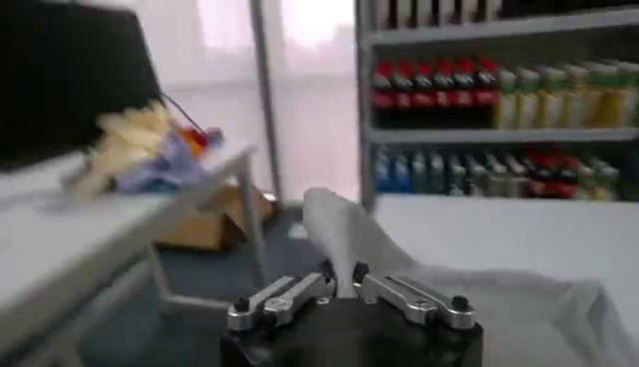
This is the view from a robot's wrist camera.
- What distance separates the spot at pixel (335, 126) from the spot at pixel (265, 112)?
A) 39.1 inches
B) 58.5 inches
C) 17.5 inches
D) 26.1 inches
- C
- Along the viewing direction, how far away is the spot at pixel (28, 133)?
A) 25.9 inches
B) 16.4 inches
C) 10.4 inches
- A
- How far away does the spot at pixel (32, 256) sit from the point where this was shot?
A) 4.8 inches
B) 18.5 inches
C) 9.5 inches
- B
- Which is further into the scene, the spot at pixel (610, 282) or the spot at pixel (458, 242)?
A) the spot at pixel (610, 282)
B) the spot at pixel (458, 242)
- B
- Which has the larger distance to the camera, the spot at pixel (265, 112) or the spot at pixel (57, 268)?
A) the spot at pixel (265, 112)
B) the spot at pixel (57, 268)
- A
